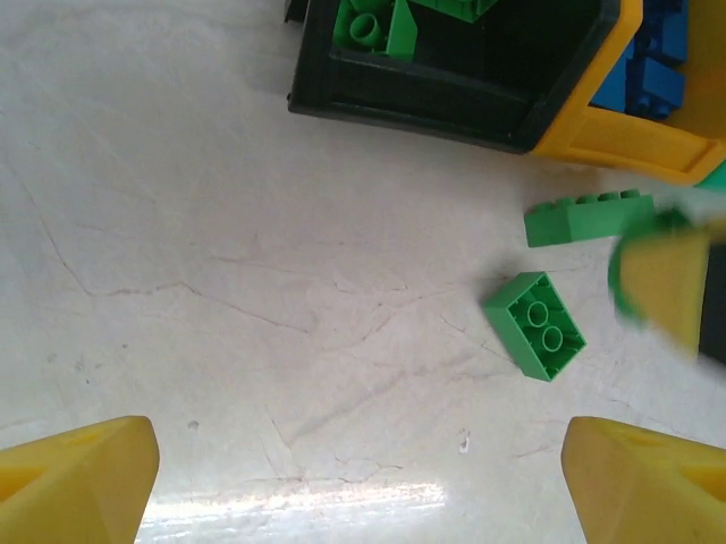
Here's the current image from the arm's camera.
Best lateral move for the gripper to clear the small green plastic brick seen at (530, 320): left.
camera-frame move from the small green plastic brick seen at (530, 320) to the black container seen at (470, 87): 0.039 m left, 0.103 m up and 0.036 m back
